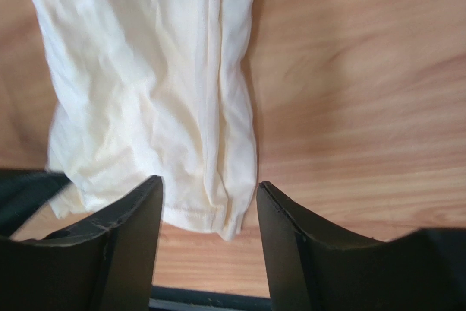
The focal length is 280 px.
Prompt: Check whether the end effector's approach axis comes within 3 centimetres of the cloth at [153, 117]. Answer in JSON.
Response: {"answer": false}

